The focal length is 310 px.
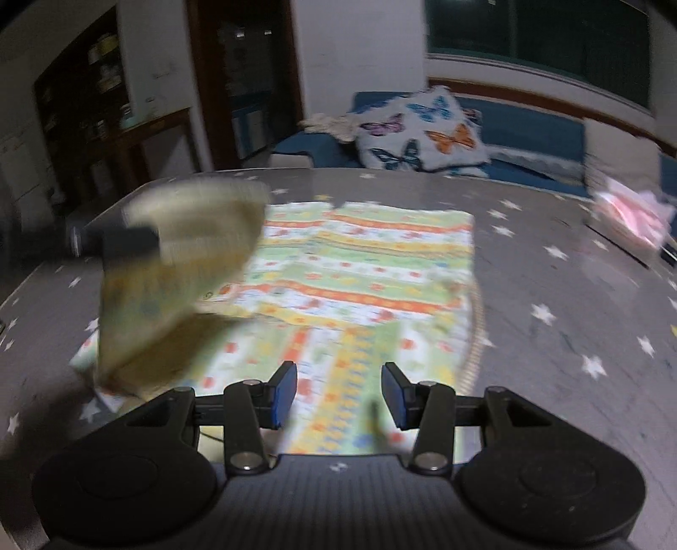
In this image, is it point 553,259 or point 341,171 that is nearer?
point 553,259

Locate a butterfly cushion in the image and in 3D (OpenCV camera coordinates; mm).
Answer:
(423, 131), at (395, -764, 1308)

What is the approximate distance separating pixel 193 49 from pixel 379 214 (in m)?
2.42

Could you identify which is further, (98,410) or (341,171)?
(341,171)

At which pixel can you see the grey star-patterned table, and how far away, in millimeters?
(550, 305), 245 millimeters

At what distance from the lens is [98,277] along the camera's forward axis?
0.34m

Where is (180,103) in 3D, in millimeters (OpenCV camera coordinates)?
(-1285, -1536, 1950)

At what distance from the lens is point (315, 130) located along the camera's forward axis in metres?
1.35

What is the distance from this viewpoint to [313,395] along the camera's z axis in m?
0.20

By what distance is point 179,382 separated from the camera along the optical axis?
7.95 inches

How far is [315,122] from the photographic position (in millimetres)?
1379

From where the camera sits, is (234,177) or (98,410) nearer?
(98,410)

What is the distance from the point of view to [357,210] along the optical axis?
1.293 feet

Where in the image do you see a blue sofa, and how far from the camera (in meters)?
[529, 127], 1.345 meters

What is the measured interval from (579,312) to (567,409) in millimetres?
114

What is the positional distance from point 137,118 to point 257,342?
2.89 metres

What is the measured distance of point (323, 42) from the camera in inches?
58.15

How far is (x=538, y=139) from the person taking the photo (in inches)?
53.42

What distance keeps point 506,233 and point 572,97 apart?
2364 mm

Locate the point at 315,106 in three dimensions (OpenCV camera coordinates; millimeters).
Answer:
(-162, -1218, 1787)
